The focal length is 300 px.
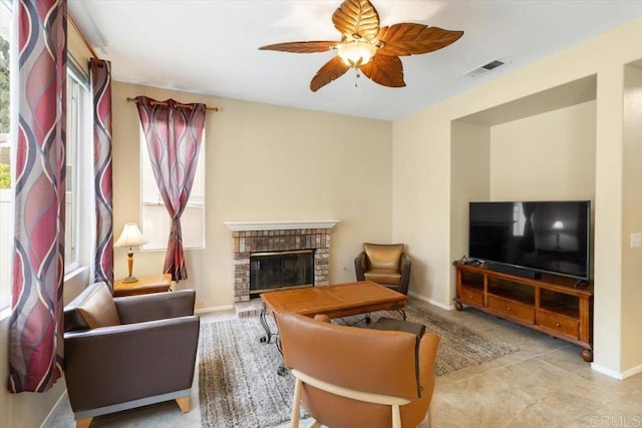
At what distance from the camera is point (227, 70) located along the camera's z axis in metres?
3.27

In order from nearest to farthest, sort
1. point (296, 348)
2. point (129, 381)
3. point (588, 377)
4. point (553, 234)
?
1. point (296, 348)
2. point (129, 381)
3. point (588, 377)
4. point (553, 234)

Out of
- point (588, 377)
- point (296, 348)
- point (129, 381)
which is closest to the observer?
point (296, 348)

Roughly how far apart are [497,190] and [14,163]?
488 centimetres

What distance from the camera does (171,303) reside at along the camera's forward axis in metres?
2.60

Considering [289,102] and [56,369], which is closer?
[56,369]

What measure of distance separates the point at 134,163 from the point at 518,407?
4.40m

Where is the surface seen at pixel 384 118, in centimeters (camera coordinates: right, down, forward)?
(107, -160, 506)

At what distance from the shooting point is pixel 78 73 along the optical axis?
2645 millimetres

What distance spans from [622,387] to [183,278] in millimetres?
4309

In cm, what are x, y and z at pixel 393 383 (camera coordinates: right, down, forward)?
(31, 72, 129)

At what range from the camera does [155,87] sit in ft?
12.2

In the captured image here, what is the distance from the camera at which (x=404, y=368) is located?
1.26m

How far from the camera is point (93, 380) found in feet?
5.96

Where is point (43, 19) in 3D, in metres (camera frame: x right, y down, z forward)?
(-1.50, -1.05, 1.63)

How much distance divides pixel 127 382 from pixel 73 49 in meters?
2.62

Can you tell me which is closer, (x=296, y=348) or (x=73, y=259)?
(x=296, y=348)

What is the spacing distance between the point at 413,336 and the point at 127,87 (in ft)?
13.4

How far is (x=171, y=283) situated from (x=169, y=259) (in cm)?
46

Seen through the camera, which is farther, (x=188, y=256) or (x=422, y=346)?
(x=188, y=256)

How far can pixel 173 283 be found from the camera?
3.50m

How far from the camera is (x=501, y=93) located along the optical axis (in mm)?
3402

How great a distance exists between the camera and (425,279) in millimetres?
4531
